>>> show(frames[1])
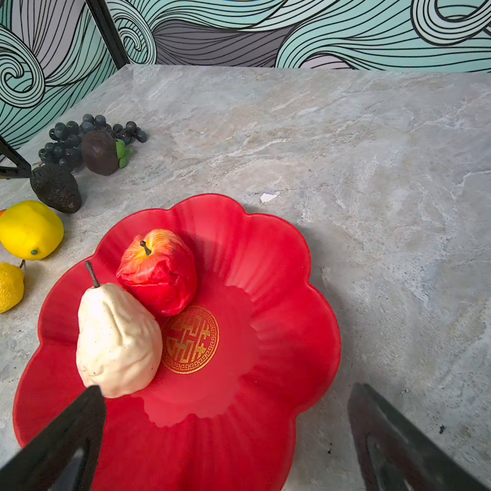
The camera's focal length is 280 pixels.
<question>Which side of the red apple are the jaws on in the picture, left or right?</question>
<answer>right</answer>
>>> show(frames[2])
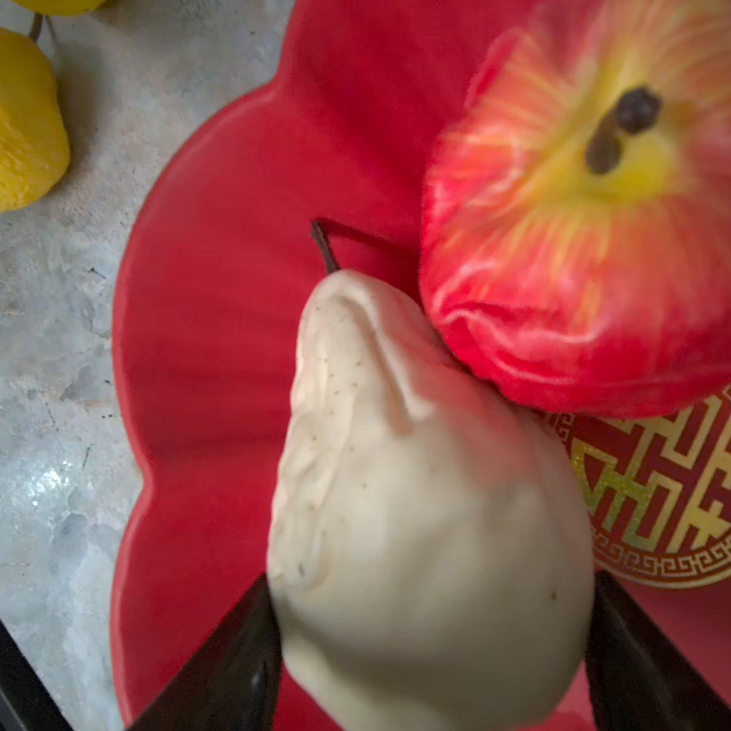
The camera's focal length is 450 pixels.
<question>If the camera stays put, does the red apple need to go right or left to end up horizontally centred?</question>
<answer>left</answer>
